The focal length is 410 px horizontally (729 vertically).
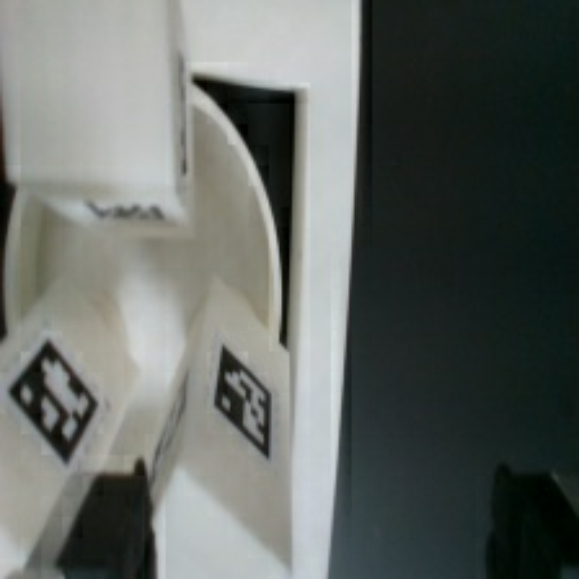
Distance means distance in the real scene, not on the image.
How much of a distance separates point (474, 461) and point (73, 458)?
0.20m

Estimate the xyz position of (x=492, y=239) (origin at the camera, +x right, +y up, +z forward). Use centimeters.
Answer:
(10.2, 1.3, 21.1)

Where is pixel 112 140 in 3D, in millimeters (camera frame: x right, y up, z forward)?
(-40, 18, 91)

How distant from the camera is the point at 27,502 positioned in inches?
4.05

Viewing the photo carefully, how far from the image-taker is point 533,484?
0.08m

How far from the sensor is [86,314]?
0.15 meters

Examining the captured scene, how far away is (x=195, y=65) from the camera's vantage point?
0.484ft

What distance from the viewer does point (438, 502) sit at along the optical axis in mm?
226

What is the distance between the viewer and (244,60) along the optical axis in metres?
0.15

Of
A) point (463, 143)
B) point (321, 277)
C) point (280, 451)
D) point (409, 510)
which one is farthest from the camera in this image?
point (409, 510)

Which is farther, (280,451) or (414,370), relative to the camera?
(414,370)

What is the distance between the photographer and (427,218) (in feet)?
0.67

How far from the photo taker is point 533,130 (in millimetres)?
207

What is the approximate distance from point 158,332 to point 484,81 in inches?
6.58

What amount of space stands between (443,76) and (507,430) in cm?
11.6

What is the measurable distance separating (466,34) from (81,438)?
0.616 feet

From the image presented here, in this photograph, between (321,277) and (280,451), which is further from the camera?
(321,277)

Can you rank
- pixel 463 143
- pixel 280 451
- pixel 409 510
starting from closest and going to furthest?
1. pixel 280 451
2. pixel 463 143
3. pixel 409 510

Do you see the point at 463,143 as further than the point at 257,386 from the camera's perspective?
Yes

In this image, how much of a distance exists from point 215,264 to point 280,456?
0.07 metres

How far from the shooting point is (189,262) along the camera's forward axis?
0.577 feet

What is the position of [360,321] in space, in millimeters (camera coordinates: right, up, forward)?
(34, -10, 204)
